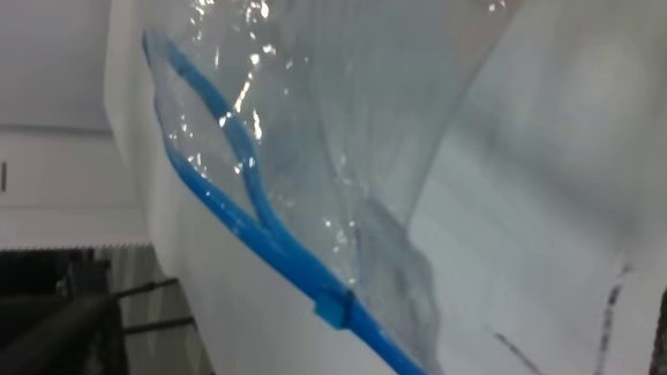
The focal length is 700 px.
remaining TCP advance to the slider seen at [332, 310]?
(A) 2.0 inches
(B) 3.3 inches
A
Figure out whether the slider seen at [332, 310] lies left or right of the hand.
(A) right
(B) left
B
